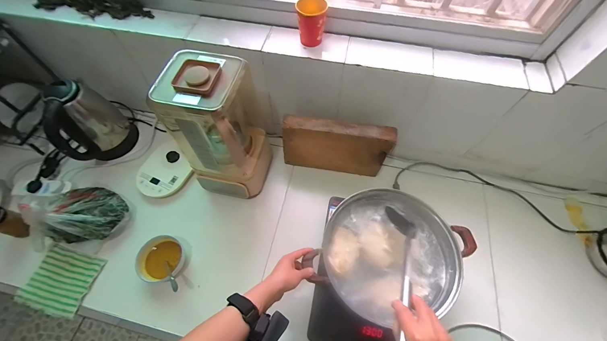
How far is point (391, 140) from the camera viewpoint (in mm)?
670

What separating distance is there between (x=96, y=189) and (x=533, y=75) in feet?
3.857

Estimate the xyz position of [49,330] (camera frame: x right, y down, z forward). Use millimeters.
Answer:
(-1188, 751, 1215)

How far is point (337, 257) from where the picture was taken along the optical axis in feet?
1.946

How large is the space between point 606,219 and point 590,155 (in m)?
0.237

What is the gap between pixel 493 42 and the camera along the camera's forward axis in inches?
24.14

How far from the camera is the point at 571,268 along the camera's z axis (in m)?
0.708

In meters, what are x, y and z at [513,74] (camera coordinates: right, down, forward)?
(0.473, -0.216, 0.585)

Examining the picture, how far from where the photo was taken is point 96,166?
0.843 m

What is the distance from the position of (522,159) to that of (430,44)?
0.438 meters

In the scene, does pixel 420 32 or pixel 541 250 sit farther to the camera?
pixel 541 250

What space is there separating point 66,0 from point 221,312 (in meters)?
0.944

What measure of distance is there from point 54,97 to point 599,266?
1.485 metres

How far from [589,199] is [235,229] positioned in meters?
1.070

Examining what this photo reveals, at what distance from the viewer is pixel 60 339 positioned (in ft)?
3.945

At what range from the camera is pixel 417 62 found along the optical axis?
0.608 meters

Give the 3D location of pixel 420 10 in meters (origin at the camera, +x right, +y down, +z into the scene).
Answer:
(0.324, -0.442, 0.718)

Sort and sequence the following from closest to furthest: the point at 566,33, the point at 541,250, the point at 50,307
1. the point at 566,33
2. the point at 50,307
3. the point at 541,250

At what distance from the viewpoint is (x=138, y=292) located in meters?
0.691

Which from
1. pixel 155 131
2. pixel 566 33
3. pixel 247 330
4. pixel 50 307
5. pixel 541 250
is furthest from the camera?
pixel 155 131

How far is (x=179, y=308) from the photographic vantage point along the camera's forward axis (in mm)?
689

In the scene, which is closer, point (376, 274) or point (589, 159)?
point (376, 274)

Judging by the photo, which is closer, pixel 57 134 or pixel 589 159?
pixel 589 159
